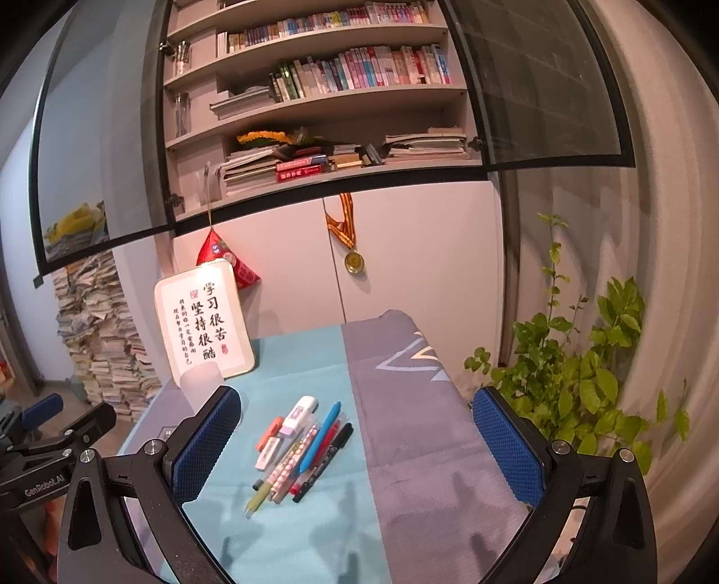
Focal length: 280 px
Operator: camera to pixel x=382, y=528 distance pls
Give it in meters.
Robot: 0.209 m.
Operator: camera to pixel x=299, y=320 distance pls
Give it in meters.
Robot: 0.869 m.
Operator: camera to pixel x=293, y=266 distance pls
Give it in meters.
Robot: 0.806 m.
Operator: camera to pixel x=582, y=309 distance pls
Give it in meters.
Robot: 0.567 m.
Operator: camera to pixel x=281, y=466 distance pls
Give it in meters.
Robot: 0.297 m.
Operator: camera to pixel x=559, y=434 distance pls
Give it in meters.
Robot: 0.434 m.
